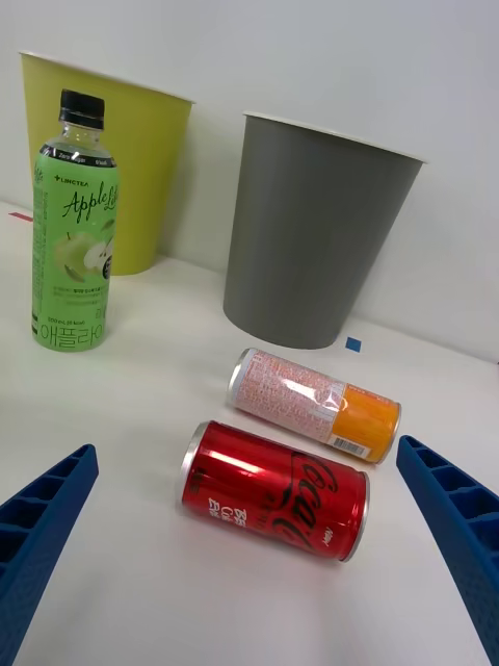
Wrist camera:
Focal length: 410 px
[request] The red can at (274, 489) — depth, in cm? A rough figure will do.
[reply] 22 cm
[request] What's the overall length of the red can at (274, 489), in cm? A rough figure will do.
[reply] 10 cm
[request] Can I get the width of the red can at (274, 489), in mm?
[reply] 53 mm
